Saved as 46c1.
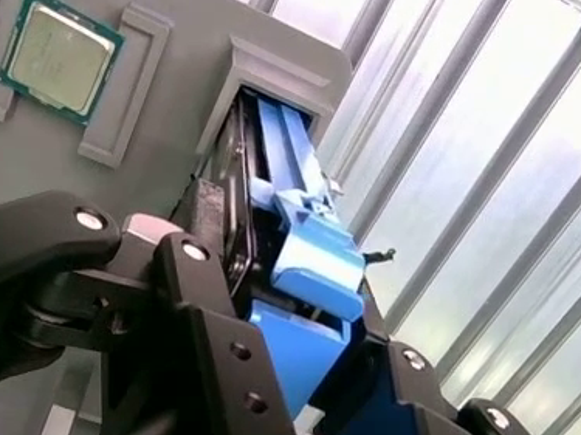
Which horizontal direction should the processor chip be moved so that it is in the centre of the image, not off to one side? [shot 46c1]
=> right
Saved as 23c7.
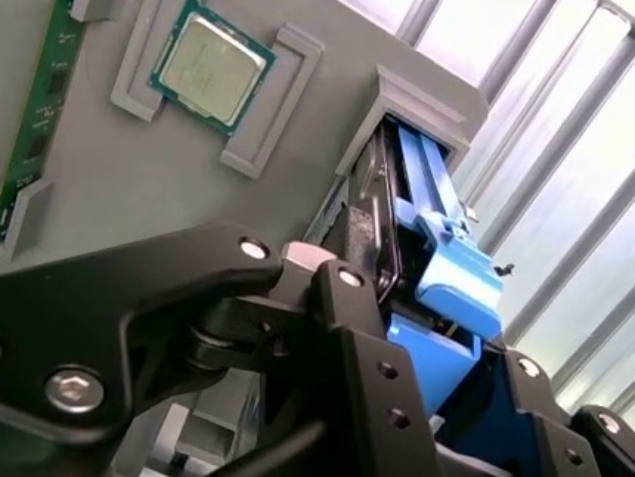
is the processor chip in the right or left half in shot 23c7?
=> left
